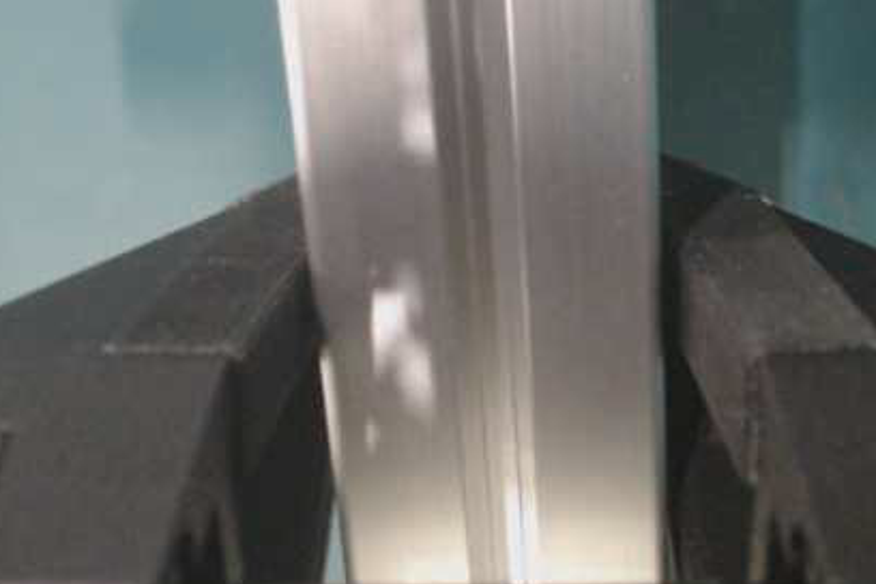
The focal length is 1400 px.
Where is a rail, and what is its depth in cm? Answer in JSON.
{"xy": [458, 16], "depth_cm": 11.1}
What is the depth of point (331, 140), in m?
0.111
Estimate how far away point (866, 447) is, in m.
0.080
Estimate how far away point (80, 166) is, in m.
0.176
